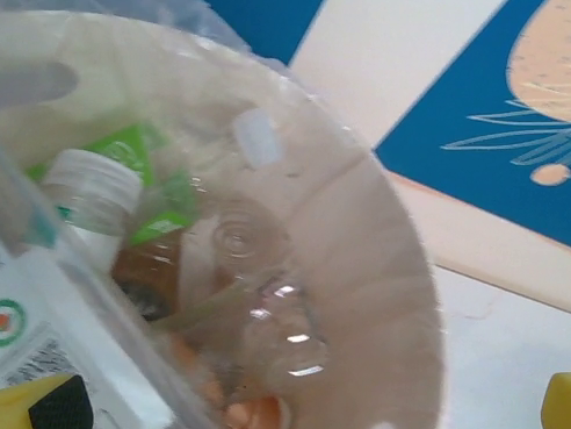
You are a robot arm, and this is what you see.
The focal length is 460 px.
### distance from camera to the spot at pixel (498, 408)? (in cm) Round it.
57 cm

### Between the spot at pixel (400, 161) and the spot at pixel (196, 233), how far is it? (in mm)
293 mm

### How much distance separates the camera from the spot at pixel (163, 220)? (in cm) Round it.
27 cm

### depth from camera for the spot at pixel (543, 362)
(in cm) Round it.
64 cm

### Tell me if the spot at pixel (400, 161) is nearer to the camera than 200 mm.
No

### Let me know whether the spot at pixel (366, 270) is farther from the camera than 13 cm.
Yes

